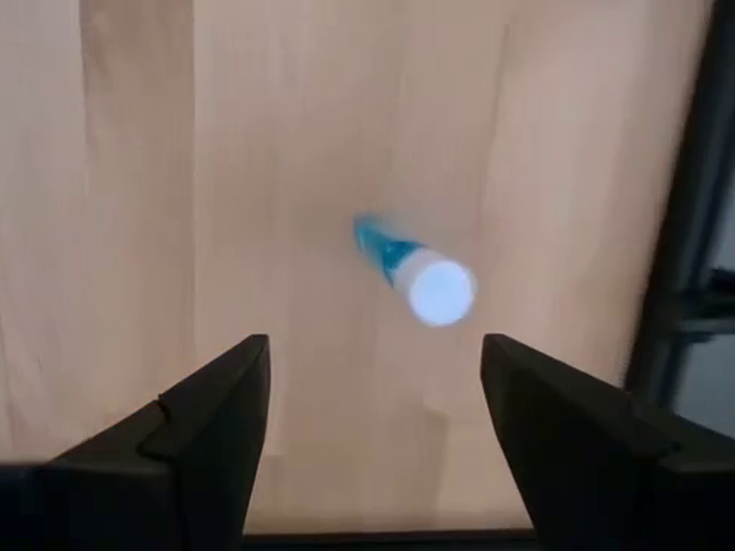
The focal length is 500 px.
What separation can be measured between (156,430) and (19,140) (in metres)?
0.213

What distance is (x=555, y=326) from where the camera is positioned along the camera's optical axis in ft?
0.913

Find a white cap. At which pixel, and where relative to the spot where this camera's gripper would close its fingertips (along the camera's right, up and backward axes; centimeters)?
(426, 282), offset (1.5, 1.6, -5.4)

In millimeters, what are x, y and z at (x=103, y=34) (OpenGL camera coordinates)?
(-115, 105, -206)

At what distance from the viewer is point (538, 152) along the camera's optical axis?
251 mm

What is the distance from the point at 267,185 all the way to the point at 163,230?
0.178 ft

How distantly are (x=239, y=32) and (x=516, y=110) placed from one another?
5.30 inches

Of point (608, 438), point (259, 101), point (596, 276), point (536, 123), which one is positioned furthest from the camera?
point (596, 276)

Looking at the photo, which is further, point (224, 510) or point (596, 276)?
point (596, 276)

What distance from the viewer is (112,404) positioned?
25.1 centimetres

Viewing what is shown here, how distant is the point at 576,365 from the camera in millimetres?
287

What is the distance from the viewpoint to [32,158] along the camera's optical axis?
0.214 m

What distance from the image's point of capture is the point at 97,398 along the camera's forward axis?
249mm

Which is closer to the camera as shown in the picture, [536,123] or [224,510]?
[224,510]

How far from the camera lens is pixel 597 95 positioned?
248 millimetres

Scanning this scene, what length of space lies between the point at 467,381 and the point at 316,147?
5.94 inches

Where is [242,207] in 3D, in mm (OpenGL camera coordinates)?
(-60, 33, -235)

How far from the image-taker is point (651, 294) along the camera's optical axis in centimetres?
27.5
